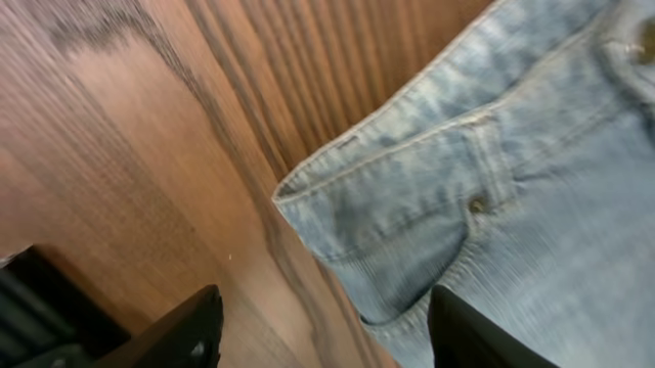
Q: Say whether the point at (188, 143) is located less than 13 centimeters from the camera that shot this. Answer yes or no.
A: No.
Q: depth from camera for the point at (85, 349)
Answer in centimetres. Answer in a sentence.
A: It's roughly 18.6 centimeters from the lens.
Q: If I drew a straight line from the point at (188, 143) to the point at (558, 127), how long would it be in centimetres? Tell me briefly.
A: Roughly 18.1 centimeters in a straight line.
